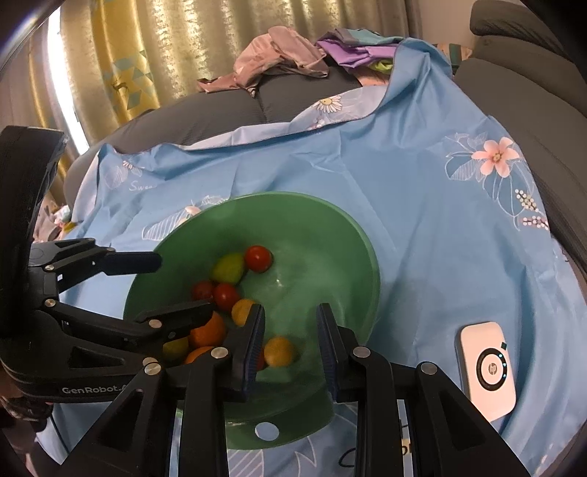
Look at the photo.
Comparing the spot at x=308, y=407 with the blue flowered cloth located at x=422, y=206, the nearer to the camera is the spot at x=308, y=407.
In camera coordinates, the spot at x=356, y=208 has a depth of twelve inches.
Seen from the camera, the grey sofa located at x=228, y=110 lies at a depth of nineteen inches.
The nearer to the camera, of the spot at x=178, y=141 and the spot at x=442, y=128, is the spot at x=442, y=128.
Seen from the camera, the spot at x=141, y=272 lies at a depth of six inches.
